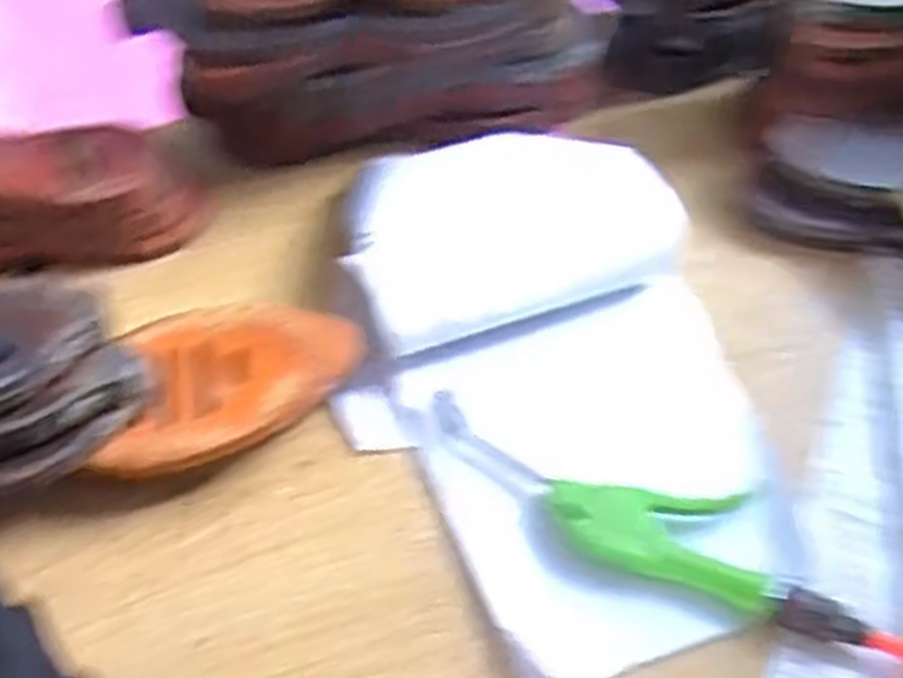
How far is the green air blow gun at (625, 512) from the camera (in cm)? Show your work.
Edges: (433, 399), (867, 644)
Physical size ≈ 28.1 cm
Size in the image = √((867 - 433)² + (644 - 399)²) = 498 px
Focal length ≈ 1040 px
Distance from the camera = focal length × physical size / size in the image = 1040 × 28.1 / 498 = 58.7 cm
